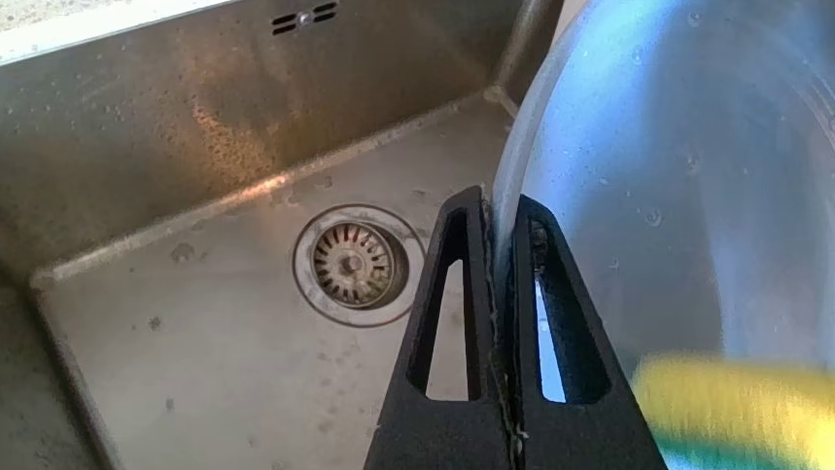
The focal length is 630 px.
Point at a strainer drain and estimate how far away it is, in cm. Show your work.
Location: (358, 246)
Edge pixels: (340, 321), (372, 208)
Span in the image = √((372 - 340)² + (321 - 208)²) = 117 px
Real span ≈ 10.5 cm
Distance from the camera = focal length · real span / span in the image = 630 · 10.5 / 117 = 56.5 cm
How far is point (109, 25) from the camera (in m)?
0.322
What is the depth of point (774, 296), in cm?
25.2
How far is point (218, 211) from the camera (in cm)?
51.8
